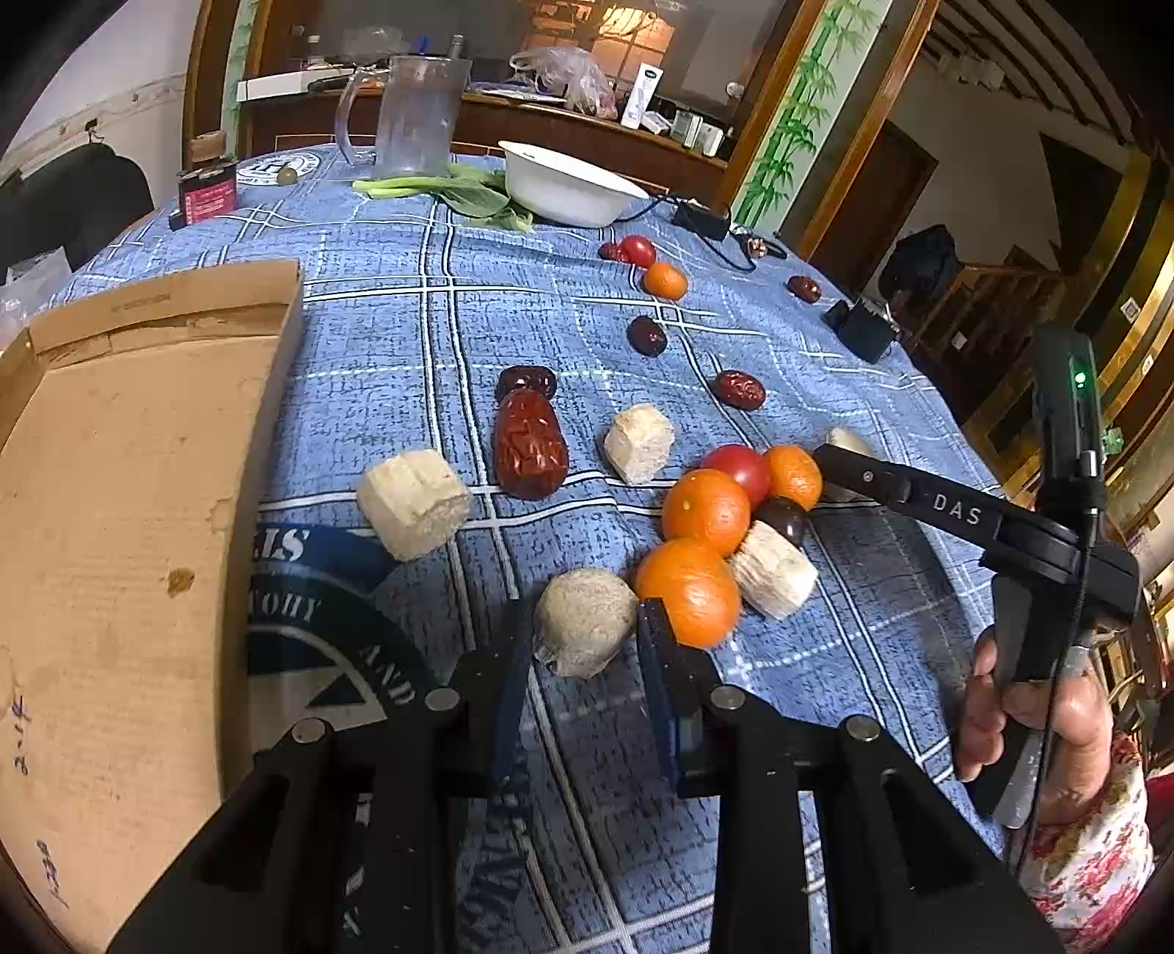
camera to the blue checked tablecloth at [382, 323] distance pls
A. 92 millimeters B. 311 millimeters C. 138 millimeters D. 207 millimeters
D.

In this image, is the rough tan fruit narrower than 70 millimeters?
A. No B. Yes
B.

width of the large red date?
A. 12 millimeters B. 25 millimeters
B.

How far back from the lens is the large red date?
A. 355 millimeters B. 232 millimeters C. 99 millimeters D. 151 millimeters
D.

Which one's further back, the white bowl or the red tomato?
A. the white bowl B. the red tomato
A.

